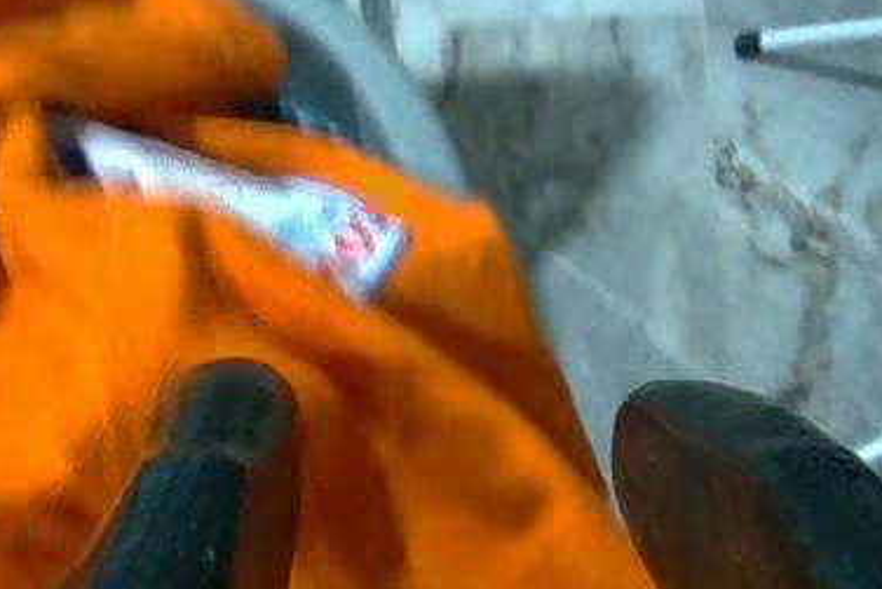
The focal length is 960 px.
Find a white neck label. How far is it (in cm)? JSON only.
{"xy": [275, 202], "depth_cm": 14.4}
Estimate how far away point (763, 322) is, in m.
0.904
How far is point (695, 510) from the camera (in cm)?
8.8
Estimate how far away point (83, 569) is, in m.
0.067
